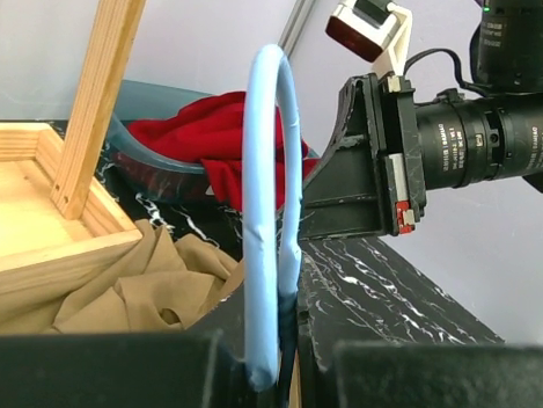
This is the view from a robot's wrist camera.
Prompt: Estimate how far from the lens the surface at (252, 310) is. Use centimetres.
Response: About 7.1 cm.

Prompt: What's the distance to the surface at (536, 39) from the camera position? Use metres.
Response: Approximately 0.253 m.

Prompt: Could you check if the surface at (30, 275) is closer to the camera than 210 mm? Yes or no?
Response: No

